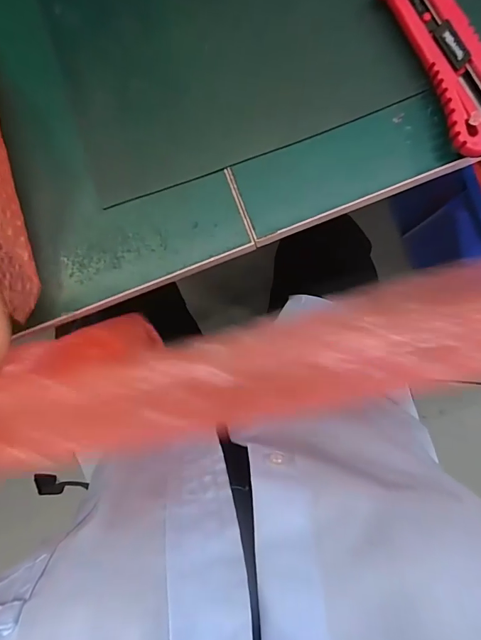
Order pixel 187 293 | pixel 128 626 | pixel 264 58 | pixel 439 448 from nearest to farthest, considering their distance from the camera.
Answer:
pixel 128 626
pixel 264 58
pixel 187 293
pixel 439 448

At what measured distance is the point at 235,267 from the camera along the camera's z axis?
62.2 centimetres

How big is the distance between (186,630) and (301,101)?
289mm

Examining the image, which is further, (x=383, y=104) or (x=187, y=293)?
(x=187, y=293)

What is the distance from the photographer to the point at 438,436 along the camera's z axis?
1.01 meters

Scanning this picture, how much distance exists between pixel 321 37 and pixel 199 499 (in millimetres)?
288

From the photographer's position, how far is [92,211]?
277 millimetres

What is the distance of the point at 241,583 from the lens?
15.0cm

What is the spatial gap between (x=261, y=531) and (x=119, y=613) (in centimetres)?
5.7

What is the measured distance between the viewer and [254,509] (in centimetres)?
17.0

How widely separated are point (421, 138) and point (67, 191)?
24.5cm

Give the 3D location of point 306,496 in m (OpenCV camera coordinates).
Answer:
(0.028, 0.075, 0.171)

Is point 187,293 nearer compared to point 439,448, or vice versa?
point 187,293

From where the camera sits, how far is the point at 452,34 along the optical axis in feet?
0.77

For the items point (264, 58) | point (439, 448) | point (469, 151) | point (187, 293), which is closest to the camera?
point (469, 151)

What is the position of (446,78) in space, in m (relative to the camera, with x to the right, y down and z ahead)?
(0.126, -0.149, 0.235)

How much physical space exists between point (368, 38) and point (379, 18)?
0.01m

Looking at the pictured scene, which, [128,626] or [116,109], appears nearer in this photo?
[128,626]

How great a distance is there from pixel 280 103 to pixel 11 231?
0.641 ft

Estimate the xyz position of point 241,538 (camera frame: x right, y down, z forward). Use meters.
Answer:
(0.001, 0.088, 0.163)

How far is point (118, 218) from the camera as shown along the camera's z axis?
27.5cm

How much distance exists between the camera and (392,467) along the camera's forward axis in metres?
0.21

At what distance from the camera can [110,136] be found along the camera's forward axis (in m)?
0.28
